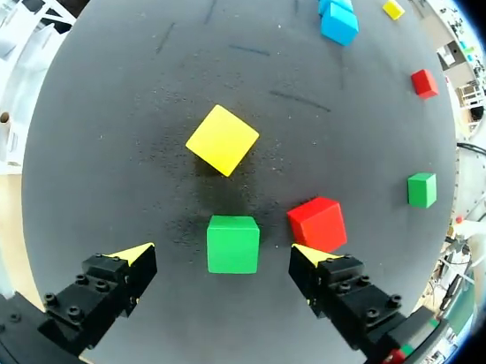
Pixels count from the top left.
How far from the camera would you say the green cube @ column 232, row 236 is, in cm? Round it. Approx. 10 cm.
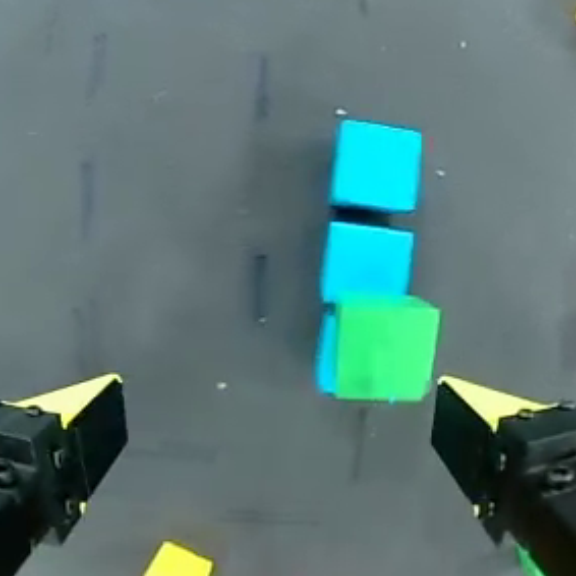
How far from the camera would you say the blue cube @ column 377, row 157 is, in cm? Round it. Approx. 15 cm.
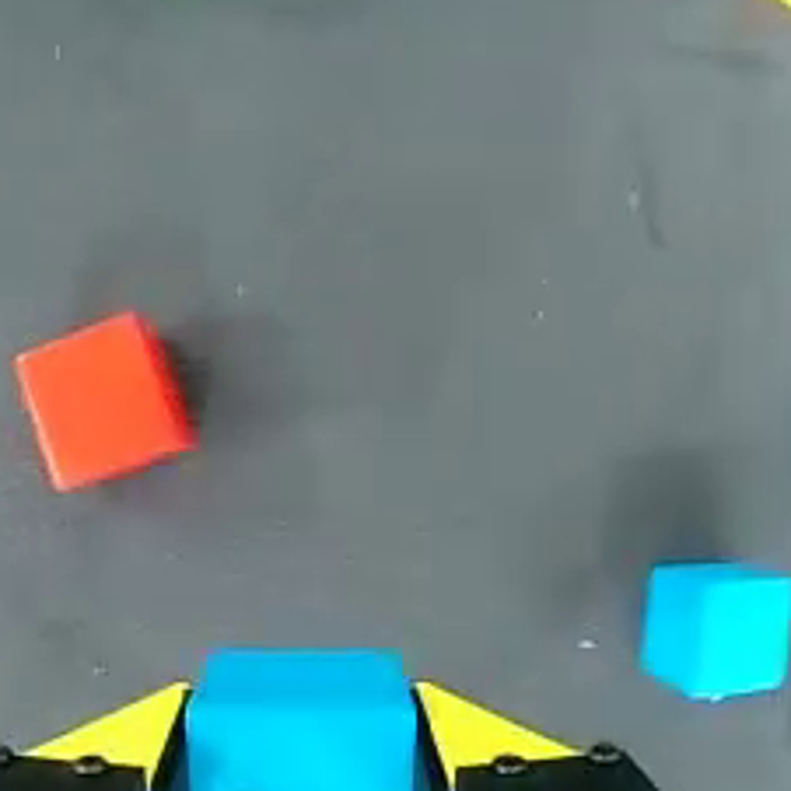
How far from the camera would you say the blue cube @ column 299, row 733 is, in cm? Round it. Approx. 9 cm.
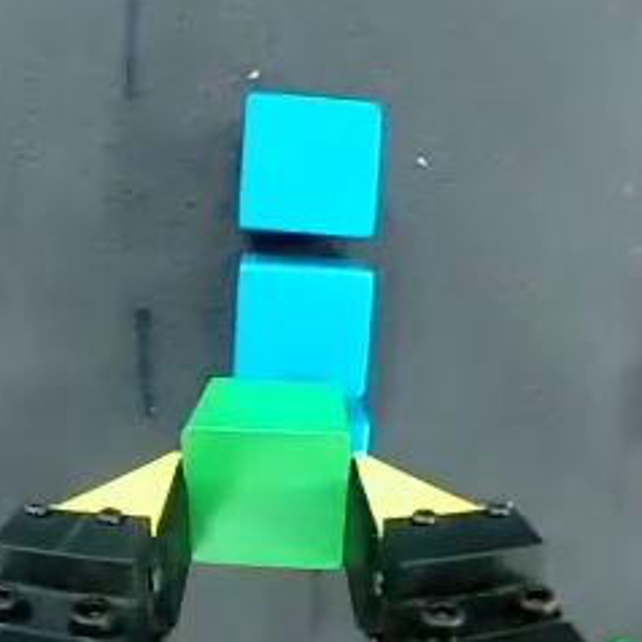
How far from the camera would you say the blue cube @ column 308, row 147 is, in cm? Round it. Approx. 12 cm.
